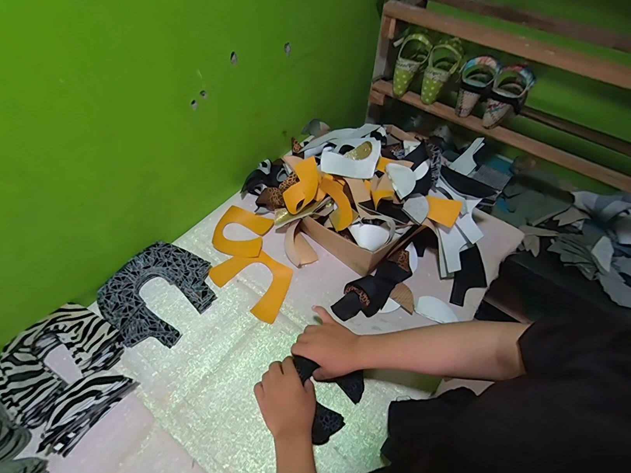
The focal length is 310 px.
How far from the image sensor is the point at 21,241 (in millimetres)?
461

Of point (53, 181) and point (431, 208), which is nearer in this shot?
point (53, 181)

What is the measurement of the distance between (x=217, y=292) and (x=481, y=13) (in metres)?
0.955

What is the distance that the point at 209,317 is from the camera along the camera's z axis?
59.7 cm

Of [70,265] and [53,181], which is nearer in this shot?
[53,181]

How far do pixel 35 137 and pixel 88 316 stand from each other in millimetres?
325

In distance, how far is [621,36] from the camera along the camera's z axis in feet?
2.168

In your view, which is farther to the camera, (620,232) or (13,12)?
(620,232)

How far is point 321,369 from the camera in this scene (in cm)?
50.5

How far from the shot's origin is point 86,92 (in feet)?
1.353

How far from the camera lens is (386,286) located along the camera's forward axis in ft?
2.039

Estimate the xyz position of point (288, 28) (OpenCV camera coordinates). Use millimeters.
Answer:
(-58, -442, 650)

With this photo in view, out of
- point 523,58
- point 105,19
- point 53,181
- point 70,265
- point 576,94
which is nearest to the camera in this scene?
point 105,19

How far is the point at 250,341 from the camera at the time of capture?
57.7 centimetres

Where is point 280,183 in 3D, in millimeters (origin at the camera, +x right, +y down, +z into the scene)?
(-87, -131, 761)

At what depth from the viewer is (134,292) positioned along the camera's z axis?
1.968ft

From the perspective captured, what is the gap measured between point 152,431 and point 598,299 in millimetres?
1043

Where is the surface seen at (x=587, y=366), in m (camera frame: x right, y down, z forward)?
(0.205, 0.098, 0.230)

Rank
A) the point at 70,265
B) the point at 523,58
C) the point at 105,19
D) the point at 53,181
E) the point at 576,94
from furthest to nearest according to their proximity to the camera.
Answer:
the point at 576,94 > the point at 523,58 > the point at 70,265 > the point at 53,181 > the point at 105,19

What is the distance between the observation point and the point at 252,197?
2.558ft

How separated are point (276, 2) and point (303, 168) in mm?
321

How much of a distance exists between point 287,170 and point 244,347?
42.3 centimetres

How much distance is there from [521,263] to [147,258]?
36.96 inches
